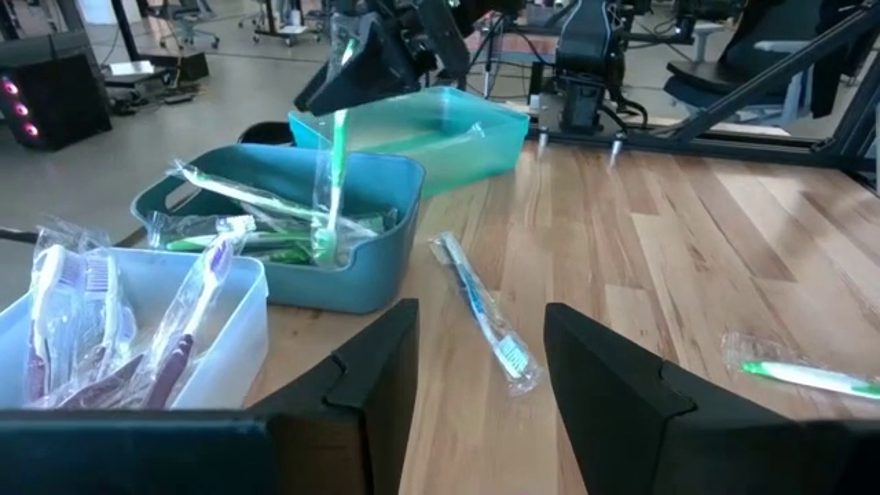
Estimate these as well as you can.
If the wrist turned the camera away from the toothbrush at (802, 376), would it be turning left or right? Left.
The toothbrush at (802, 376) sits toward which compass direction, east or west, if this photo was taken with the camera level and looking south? West.
